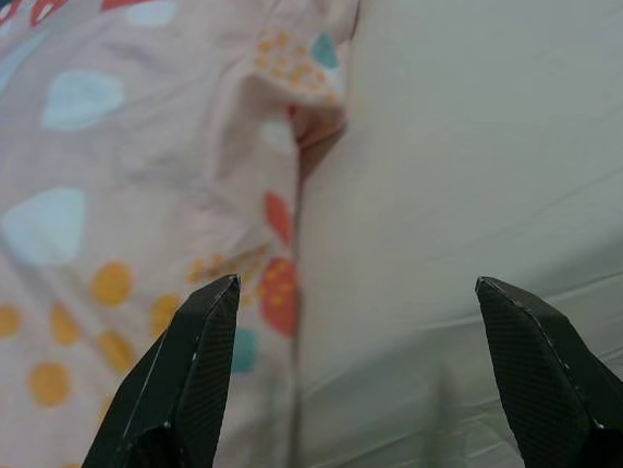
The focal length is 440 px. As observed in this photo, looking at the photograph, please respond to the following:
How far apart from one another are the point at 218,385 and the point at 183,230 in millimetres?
115

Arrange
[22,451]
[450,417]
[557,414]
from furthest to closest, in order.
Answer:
[450,417], [22,451], [557,414]

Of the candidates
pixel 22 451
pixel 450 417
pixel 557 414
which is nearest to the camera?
pixel 557 414

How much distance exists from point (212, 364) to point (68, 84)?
205 mm

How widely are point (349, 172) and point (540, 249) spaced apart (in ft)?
0.361

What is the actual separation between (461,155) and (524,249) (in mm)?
61

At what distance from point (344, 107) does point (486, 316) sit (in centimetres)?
19.0

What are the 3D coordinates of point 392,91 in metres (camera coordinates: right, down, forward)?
(0.052, -0.091, 0.281)

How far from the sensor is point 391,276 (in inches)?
8.43

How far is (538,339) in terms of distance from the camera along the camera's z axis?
8.2 cm

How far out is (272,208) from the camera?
0.223 m

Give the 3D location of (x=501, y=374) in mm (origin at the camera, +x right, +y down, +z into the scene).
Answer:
(43, 32, 100)

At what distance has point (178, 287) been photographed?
0.185m

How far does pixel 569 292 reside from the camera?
0.621ft

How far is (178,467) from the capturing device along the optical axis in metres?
0.073

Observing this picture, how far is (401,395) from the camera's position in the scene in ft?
0.692

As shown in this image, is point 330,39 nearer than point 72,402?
No

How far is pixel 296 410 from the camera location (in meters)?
0.216

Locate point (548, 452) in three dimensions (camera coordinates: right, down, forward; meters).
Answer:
(0.042, 0.039, 0.079)

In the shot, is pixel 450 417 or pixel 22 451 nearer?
pixel 22 451

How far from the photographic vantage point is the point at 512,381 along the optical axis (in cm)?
9.3

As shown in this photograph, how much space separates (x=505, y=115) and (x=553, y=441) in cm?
19.2
